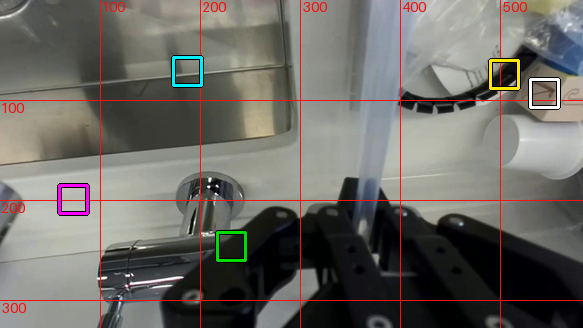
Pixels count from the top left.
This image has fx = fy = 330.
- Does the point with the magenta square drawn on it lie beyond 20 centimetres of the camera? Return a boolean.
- true
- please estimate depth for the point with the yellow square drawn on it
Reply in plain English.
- About 23.2 centimetres from the camera.
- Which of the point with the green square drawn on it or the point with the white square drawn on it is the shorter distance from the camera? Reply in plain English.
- The point with the green square drawn on it is closer to the camera.
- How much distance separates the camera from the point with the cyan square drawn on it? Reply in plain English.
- That's 37.8 centimetres.
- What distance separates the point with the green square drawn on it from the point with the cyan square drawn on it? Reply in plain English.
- It comes to 31.9 centimetres.
